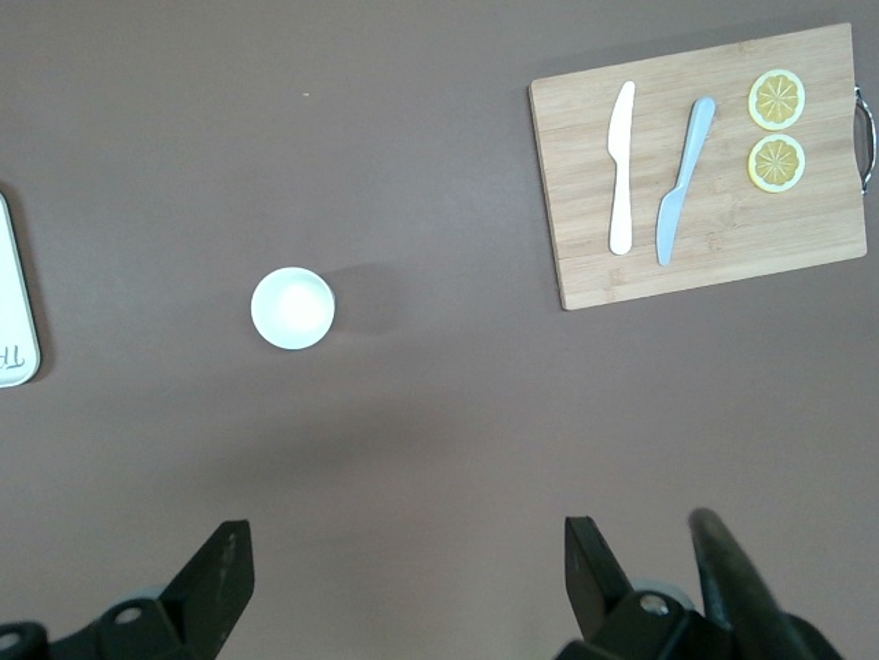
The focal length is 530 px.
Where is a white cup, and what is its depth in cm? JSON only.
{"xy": [291, 303], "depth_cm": 51.8}
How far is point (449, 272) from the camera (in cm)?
56.9
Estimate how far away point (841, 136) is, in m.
0.55
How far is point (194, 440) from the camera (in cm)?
58.7
